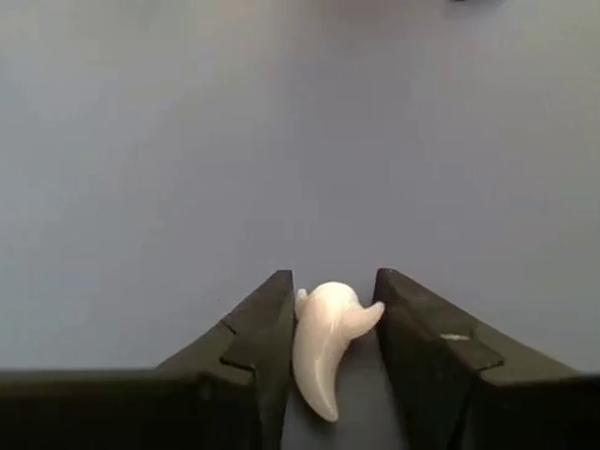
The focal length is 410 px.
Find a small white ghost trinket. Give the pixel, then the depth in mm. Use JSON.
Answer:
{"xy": [328, 344], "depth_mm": 87}

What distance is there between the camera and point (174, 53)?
18.7cm

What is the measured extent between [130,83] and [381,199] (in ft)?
0.41

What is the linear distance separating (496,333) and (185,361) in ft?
0.17

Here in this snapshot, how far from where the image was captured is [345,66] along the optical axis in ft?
0.54

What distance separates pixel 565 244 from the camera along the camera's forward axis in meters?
0.10

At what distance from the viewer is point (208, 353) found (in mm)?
64

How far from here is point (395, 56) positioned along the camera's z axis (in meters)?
0.16

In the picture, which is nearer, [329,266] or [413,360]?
[413,360]

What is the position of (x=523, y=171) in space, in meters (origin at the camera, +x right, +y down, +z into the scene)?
(0.066, -0.016, 0.121)

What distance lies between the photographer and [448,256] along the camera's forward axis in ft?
0.35

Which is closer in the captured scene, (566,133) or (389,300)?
(389,300)

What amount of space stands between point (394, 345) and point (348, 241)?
3.1 cm

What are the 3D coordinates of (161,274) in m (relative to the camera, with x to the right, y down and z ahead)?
(-0.039, 0.014, 0.114)

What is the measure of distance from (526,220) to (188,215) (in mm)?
97

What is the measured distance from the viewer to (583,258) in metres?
0.10

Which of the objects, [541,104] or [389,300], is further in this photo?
[541,104]

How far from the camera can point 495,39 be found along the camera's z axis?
0.541 ft
